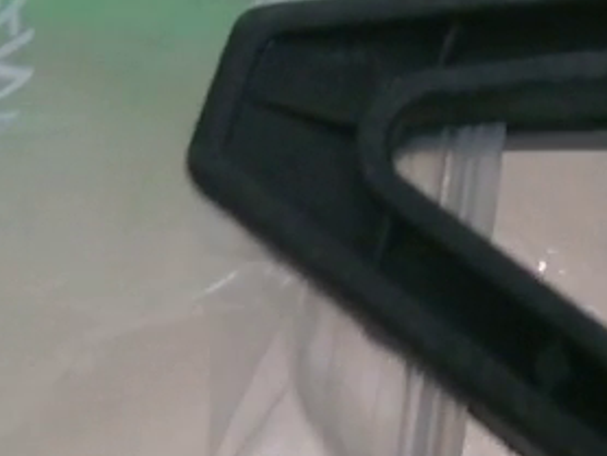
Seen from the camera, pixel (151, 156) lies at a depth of 14 inches.
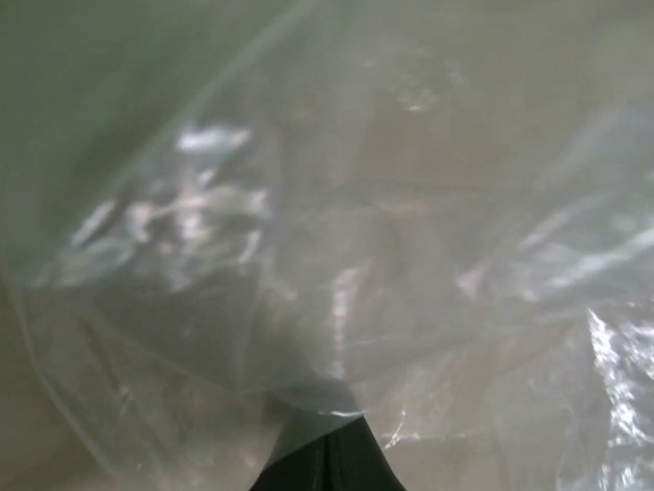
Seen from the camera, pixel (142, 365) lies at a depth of 4 inches.
